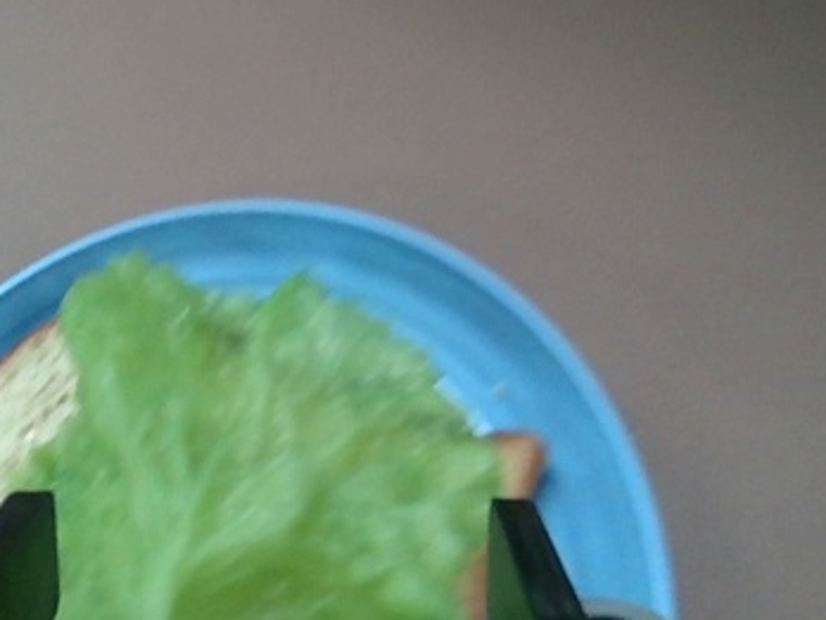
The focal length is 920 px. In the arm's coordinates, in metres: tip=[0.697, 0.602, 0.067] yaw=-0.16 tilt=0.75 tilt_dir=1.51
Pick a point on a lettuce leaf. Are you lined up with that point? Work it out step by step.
Lettuce leaf: pixel (271, 485)
Where the gripper would land, going straight down: (294, 569)
Gap right in the image ≈ -0.005 m
Gap up in the image ≈ 0.016 m
Image right, in the arm's axes = (cos(yaw), sin(yaw)) = (cos(-0.16), sin(-0.16)) = (0.987, -0.159)
Image up, in the arm's axes = (-sin(yaw), cos(yaw)) = (0.159, 0.987)
Move = gap right * image right + gap up * image up = -0.005 * (0.987, -0.159) + 0.016 * (0.159, 0.987) = (-0.002, 0.017) m
New position = tip + move = (0.697, 0.602) + (-0.002, 0.017) = (0.695, 0.619) m
Distance to move = sqrt((-0.002)^2 + 0.017^2) = 0.017 m
Lined up (within 0.02 m)? 0.017 < 0.02, so yes
